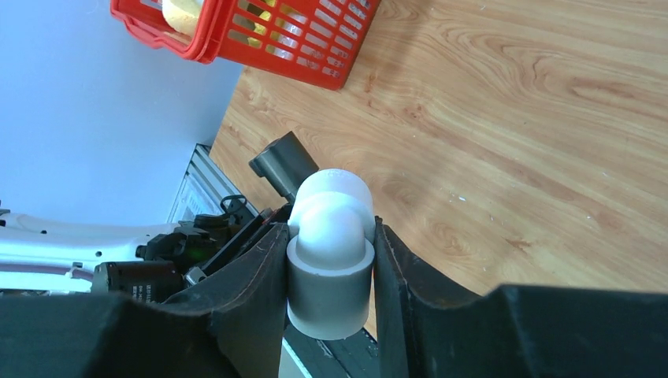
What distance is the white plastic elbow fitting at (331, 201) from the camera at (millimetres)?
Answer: 132
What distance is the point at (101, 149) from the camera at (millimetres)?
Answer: 647
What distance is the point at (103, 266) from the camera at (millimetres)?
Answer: 266
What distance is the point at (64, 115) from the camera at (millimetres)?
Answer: 581
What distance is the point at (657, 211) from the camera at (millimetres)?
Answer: 274
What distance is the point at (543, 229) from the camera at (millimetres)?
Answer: 324
